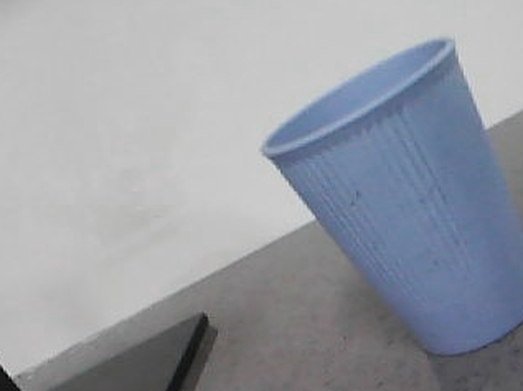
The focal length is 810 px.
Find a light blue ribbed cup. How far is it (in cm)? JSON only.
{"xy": [388, 157], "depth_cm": 26.8}
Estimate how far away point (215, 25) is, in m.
0.561
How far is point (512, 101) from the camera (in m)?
0.585
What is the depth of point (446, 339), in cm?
31.2
